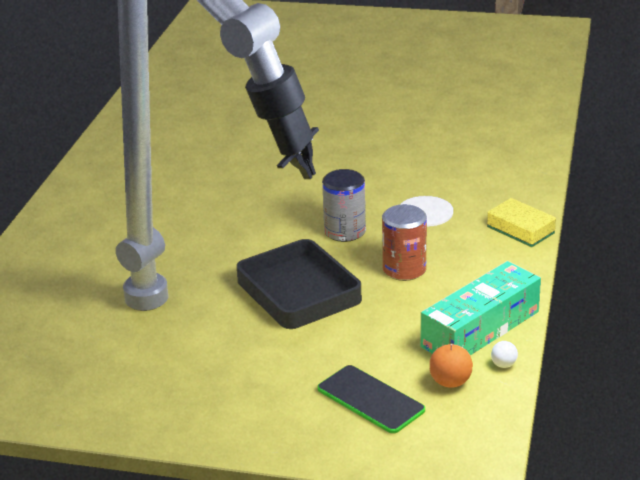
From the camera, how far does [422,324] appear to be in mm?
2061

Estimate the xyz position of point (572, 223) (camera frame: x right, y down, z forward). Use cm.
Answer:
(67.8, -4.4, 360.4)

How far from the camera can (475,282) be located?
2114 mm

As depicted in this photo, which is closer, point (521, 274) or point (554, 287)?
point (521, 274)

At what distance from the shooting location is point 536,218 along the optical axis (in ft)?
7.67

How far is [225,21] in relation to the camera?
175.1 centimetres

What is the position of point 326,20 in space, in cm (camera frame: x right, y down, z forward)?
(1.5, -52.3, 320.0)

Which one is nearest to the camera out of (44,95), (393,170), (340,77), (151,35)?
(393,170)

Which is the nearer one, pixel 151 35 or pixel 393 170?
pixel 393 170

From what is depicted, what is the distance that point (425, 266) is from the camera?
2.25 metres

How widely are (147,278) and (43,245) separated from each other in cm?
29.6

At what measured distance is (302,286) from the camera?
2.24 meters

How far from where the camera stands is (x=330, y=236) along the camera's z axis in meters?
2.36

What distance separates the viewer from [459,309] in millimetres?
2053

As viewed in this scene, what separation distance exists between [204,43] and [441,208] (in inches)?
36.40

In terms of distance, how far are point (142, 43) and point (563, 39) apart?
138.9 centimetres

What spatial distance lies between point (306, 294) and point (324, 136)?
22.27 inches
